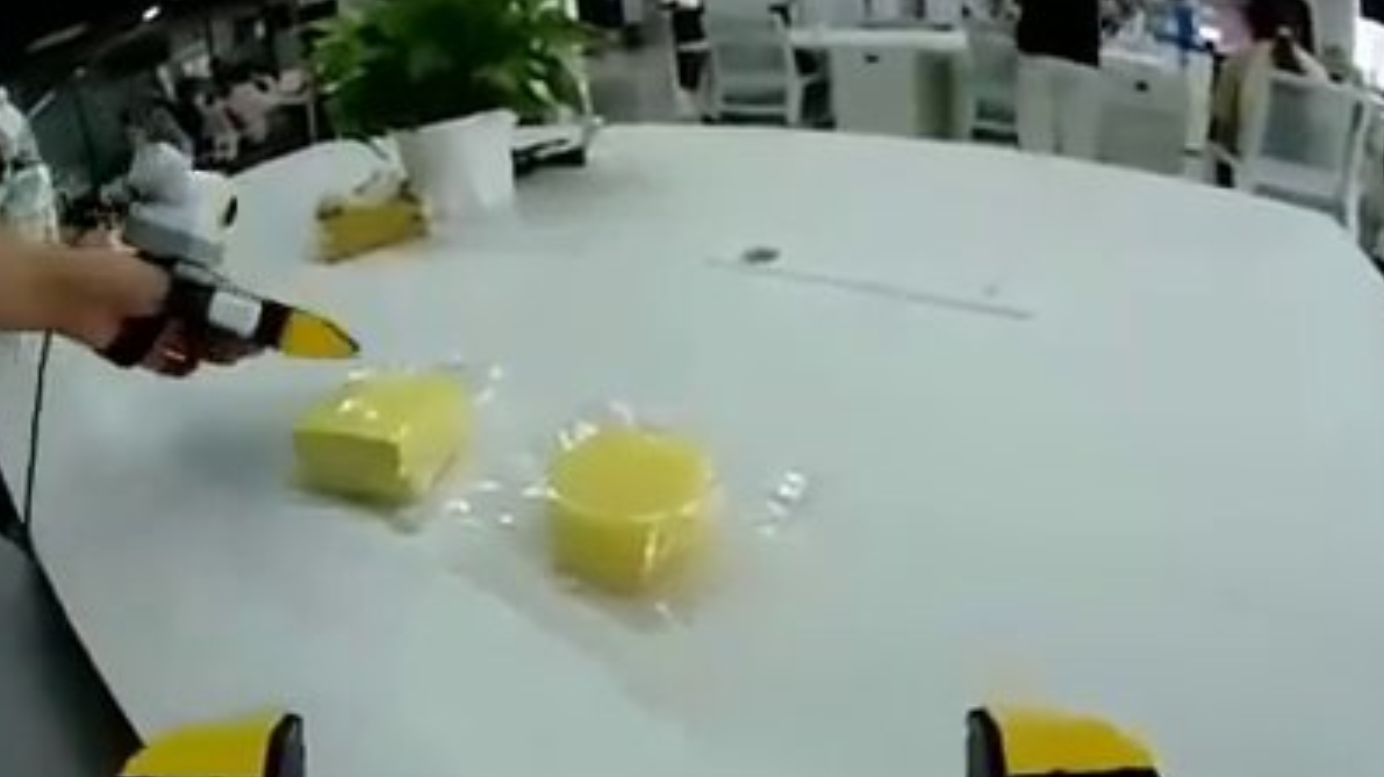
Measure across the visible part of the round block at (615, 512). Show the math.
Real span ≈ 7.6 cm
Opposite edges: (545, 512), (712, 512)
Span in pixels = 712 - 545 = 167 px
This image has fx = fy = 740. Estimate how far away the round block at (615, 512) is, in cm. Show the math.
Distance = focal length * real span / span in pixels = 740 * 7.6 / 167 = 33.7 cm
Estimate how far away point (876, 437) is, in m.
0.401
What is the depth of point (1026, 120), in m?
2.411
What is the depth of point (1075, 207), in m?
0.715
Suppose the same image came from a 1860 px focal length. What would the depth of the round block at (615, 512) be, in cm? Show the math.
Distance = focal length * real span / span in pixels = 1860 * 7.6 / 167 = 84.6 cm
